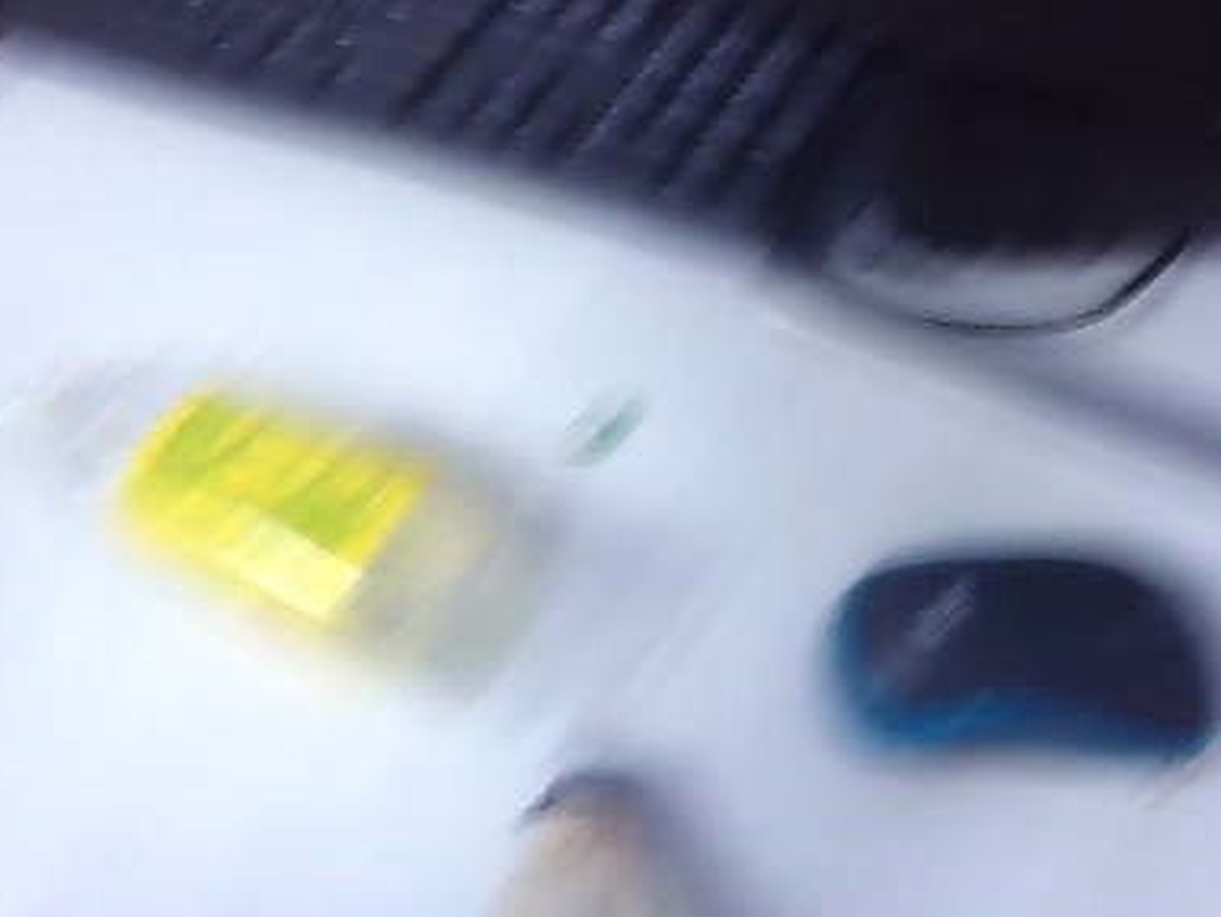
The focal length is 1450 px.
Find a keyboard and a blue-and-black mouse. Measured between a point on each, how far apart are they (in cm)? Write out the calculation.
Keyboard: pixel (513, 36), depth ≈ 52.3 cm
Blue-and-black mouse: pixel (960, 650), depth ≈ 34.8 cm
Offset in the image plane ≈ 23.4 cm
Depth offset = 52.3 − 34.8 = 17.5 cm
Total distance = √(offset in the image plane² + depth offset²) = √(23.4² + 17.5²) = 29.2 cm
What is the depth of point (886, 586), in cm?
36.8
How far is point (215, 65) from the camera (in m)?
0.550
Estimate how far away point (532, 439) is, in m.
0.452
